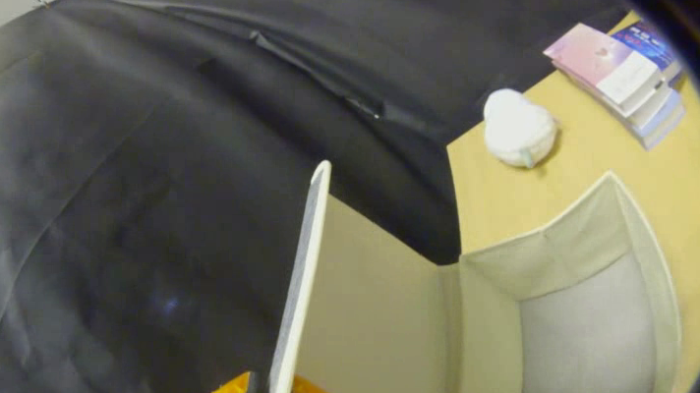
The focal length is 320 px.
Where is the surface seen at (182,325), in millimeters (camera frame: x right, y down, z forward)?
(-218, 194, 351)

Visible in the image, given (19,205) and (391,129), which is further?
(391,129)

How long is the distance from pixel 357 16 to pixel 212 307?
77.4 cm

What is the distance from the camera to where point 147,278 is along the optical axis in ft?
1.17

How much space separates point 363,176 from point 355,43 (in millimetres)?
389

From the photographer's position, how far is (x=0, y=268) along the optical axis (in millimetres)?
223

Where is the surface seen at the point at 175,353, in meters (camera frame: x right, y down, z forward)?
(-0.221, 0.232, 0.326)

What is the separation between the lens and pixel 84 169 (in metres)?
0.36

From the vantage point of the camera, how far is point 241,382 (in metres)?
0.10

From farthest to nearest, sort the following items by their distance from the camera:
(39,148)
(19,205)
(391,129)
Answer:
(391,129), (39,148), (19,205)

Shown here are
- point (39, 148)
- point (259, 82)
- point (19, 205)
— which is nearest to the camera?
point (19, 205)

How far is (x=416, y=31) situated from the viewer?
0.68m

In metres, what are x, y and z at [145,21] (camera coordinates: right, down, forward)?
(-0.452, -0.549, 0.579)

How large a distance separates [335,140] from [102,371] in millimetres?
654

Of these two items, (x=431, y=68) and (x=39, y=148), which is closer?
(x=39, y=148)

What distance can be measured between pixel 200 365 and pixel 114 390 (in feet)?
0.42

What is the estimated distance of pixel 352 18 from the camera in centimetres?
67.9

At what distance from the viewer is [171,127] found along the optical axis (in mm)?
477

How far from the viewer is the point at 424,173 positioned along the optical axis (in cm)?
84.4

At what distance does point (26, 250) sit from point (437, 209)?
0.85m

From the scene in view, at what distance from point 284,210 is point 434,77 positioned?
1.847 feet

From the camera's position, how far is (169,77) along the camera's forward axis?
1.691 ft

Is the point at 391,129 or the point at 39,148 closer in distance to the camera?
the point at 39,148
